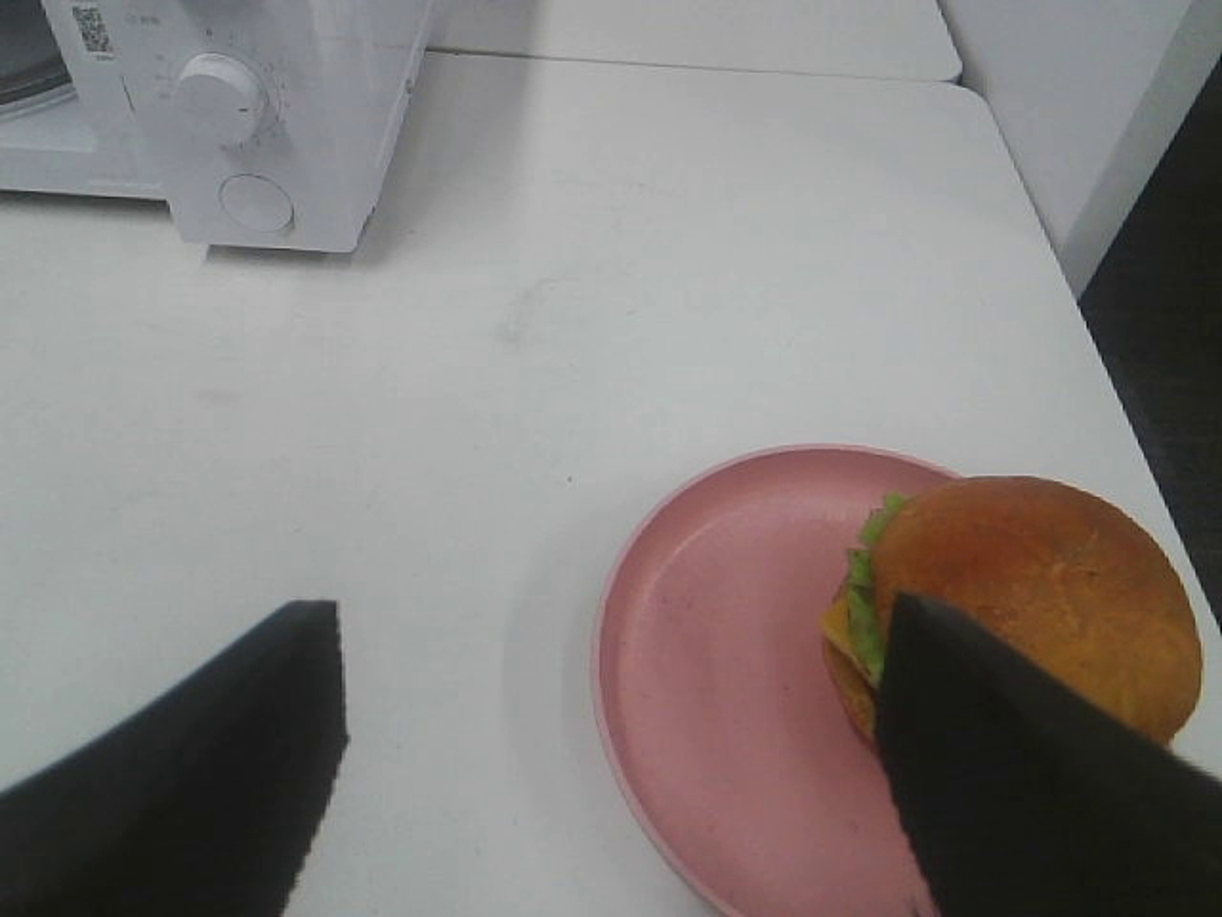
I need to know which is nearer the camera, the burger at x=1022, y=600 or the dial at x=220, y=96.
The burger
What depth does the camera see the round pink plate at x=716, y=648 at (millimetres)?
376 millimetres
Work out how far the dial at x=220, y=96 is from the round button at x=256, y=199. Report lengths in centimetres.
7.0 centimetres
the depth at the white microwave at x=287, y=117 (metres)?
0.451 metres
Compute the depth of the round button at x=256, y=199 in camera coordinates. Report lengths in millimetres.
487 millimetres
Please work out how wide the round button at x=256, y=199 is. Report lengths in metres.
0.036 metres
